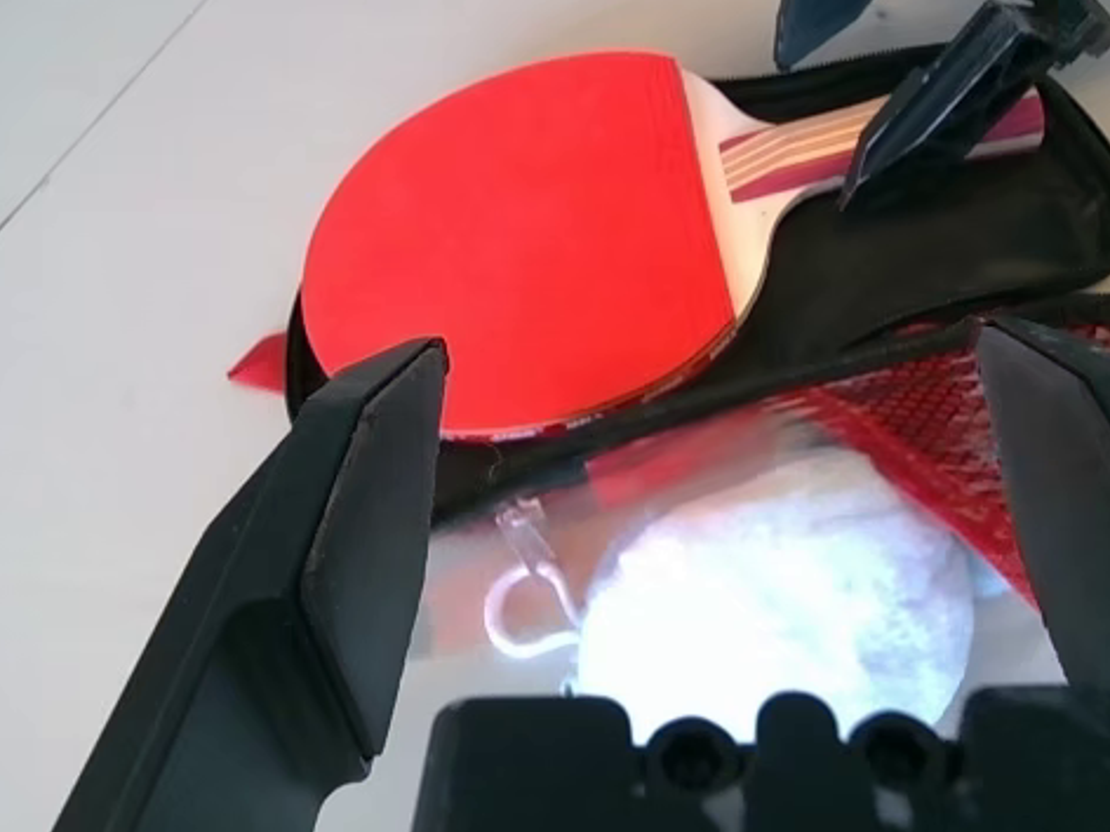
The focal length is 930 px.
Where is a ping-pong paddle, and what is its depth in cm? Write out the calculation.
Position in the image: (567, 219)
Opposite edges: (307, 325), (855, 142)
Size in the image = sqrt((855 - 307)**2 + (325 - 142)**2) = 578 px
Real size ~ 17.5 cm
Distance = focal length * real size / size in the image = 930 * 17.5 / 578 = 28.2 cm
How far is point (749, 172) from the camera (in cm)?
28.4
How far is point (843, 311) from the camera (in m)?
0.264
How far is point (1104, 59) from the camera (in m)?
0.298
